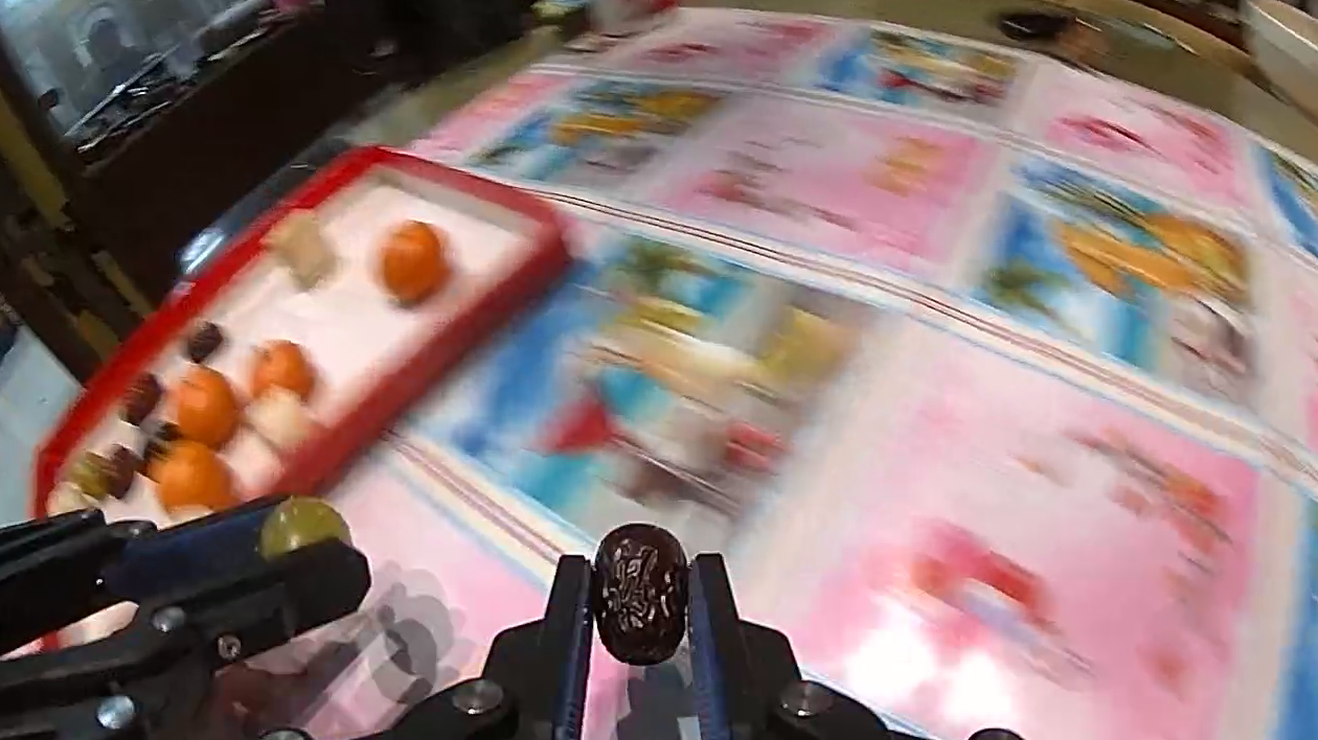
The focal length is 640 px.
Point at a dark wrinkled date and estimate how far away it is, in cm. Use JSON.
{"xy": [640, 592], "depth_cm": 11.5}
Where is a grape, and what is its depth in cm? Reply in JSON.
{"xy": [305, 527], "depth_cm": 13.4}
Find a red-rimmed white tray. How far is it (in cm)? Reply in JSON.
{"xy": [476, 187], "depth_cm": 28.9}
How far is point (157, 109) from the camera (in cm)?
91.9
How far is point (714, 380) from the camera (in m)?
0.215
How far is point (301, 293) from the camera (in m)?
0.316
